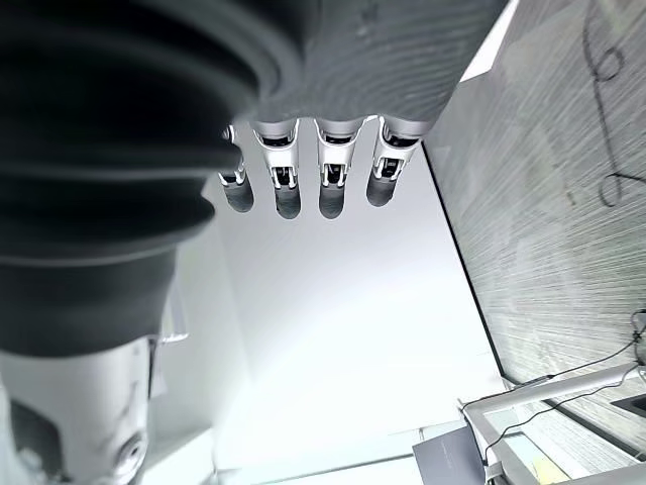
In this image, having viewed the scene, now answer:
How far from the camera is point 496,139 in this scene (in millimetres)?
1379

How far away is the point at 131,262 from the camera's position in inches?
2.78

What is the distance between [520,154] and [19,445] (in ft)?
5.065

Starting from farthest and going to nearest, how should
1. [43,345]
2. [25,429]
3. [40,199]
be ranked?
[43,345], [25,429], [40,199]

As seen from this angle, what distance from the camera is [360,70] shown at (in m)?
0.098

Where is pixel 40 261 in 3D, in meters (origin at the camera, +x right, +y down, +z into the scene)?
(-0.051, 0.001, 0.061)

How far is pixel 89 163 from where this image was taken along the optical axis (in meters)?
0.058

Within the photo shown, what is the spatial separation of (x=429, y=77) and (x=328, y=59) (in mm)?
49

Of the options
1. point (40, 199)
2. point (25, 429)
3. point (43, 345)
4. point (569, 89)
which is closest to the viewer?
point (40, 199)

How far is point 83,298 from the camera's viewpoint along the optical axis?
0.071 m

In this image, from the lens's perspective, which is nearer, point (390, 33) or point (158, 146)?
point (158, 146)

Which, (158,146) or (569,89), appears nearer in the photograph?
(158,146)

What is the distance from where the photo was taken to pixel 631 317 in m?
0.969

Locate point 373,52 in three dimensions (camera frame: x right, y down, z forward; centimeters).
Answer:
(2.0, -6.3, 9.8)

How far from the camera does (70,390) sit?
95 mm

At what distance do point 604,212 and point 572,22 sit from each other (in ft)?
1.728

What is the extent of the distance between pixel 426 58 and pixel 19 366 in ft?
0.629

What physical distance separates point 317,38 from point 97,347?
105 mm

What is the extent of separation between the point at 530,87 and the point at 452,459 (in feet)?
4.204

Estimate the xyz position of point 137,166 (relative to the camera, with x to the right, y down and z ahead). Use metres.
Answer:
(-0.033, -0.017, 0.061)

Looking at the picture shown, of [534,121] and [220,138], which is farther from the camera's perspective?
[534,121]

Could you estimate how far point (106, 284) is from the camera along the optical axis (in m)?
0.070

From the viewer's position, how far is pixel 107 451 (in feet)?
0.355
